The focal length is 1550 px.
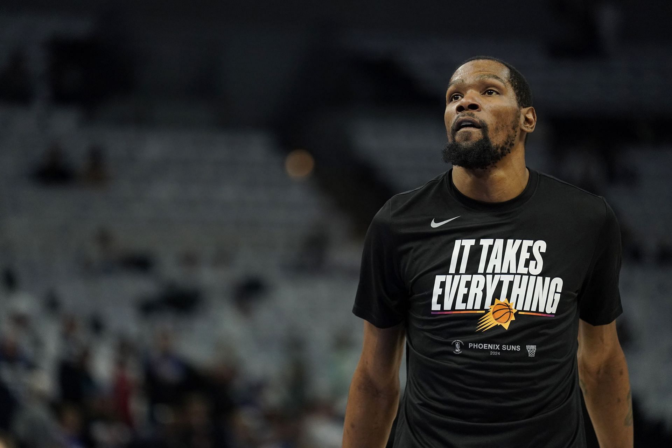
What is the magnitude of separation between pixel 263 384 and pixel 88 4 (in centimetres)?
1369

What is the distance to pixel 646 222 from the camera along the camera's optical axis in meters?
21.5

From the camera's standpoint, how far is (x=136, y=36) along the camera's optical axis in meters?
25.0

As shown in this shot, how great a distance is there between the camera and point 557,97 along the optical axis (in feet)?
85.8

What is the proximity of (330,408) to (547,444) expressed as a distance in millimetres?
9584

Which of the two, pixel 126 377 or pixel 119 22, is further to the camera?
pixel 119 22

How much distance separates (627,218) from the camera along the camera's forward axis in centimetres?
2131

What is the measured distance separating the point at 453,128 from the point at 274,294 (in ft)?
49.0

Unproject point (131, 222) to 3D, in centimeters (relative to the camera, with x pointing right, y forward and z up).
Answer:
(-267, 2019, 3)

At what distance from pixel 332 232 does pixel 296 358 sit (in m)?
6.73

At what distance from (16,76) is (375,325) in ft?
65.7

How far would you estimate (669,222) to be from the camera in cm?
2159

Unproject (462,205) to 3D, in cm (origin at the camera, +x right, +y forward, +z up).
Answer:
(26, 323, 4)

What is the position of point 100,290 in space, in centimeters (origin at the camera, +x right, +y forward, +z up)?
(-262, 1725, -74)

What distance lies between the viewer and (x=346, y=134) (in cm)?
2462

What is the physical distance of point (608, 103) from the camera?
84.5ft

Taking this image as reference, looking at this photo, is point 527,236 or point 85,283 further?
point 85,283

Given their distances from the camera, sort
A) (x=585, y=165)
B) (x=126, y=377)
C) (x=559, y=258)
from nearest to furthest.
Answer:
1. (x=559, y=258)
2. (x=126, y=377)
3. (x=585, y=165)

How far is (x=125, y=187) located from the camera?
21.1 meters

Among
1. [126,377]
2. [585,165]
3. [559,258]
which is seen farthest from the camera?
[585,165]

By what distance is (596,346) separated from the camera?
3.31 m

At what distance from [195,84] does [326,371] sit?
1141 centimetres

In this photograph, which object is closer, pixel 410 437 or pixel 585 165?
pixel 410 437
